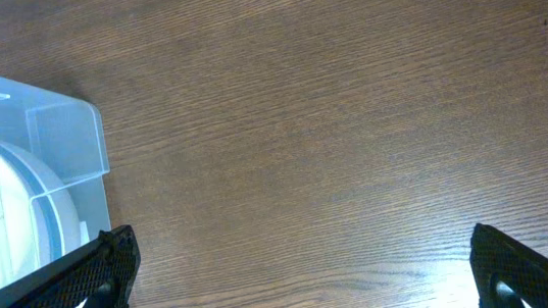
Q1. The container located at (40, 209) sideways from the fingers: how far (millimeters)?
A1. 206 millimeters left.

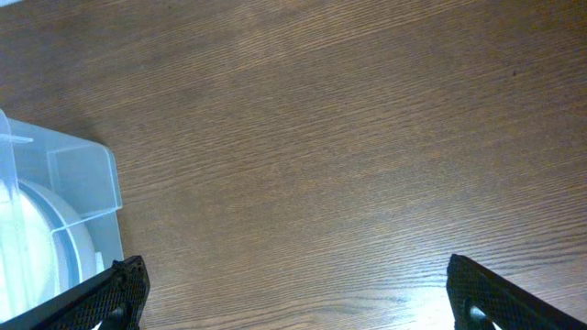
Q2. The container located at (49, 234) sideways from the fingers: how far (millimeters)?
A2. 204 millimeters left.

